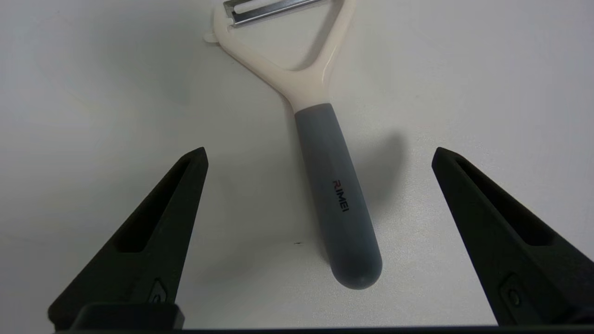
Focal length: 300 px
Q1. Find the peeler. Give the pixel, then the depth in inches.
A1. (325, 185), 5.1 inches

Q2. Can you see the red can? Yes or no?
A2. No

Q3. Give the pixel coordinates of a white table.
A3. (92, 92)

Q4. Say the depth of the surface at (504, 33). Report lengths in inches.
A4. 5.8

